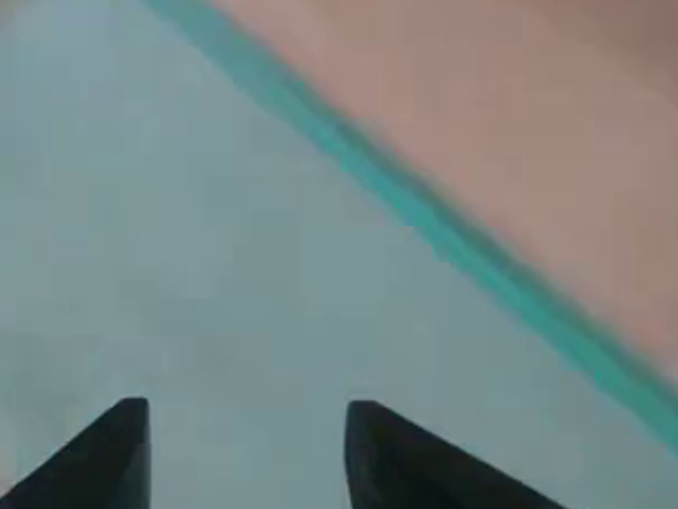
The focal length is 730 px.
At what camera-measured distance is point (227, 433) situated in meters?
0.235

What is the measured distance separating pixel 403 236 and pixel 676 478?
9.8 cm

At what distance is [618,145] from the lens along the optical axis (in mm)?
232

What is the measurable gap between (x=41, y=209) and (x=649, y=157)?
214mm

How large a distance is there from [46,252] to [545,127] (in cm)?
18.4

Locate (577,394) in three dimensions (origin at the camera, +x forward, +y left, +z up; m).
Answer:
(0.213, -0.063, -0.038)

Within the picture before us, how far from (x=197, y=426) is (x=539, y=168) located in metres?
0.133

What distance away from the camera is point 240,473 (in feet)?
0.756

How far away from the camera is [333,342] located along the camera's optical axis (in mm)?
236

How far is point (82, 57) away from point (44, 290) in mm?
102

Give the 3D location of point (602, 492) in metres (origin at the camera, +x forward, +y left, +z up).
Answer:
(0.204, -0.067, -0.062)

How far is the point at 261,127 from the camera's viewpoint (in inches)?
10.52

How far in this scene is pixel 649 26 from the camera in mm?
240

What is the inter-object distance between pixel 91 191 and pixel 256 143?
0.231ft

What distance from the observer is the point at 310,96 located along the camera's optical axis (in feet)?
0.871

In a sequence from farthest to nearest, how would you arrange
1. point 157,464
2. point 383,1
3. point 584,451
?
point 383,1
point 157,464
point 584,451

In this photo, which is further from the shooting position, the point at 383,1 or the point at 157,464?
the point at 383,1

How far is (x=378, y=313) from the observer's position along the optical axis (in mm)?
235

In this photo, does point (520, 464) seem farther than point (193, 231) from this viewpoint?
No

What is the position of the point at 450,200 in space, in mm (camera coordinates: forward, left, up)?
(240, -33, 16)

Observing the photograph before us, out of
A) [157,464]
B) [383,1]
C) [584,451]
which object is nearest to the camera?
[584,451]

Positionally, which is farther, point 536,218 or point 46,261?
point 46,261

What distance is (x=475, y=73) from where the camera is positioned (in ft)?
0.823
